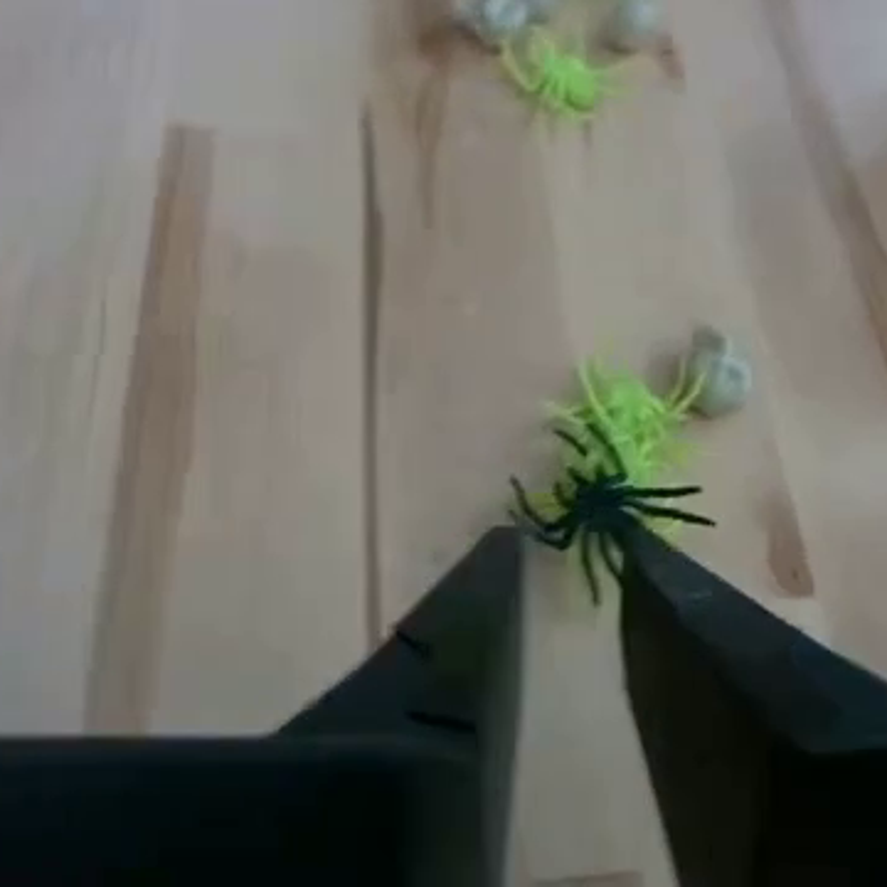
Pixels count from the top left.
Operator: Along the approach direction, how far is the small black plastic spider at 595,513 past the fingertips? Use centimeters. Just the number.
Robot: 4.1
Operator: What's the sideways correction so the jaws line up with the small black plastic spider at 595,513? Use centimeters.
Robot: 0.5 to the right
